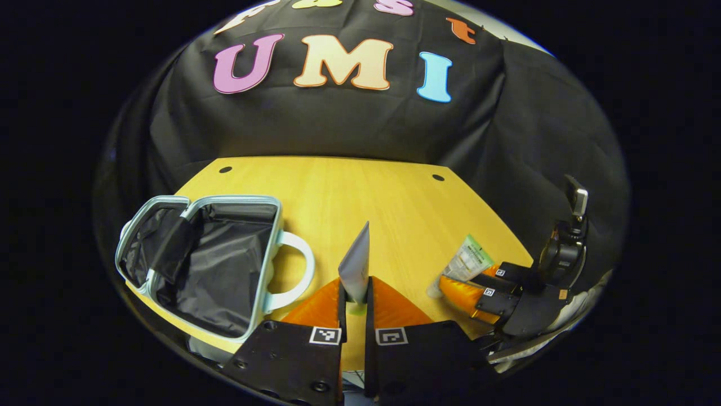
**Is point column 370, row 157 nearer than 60 in to the camera or not?**
Yes

**What's the camera's distance to point column 383, row 105?**
22.1 in.

**Check whether the distance from the camera to point column 317, row 188 is below 10 in.**
No

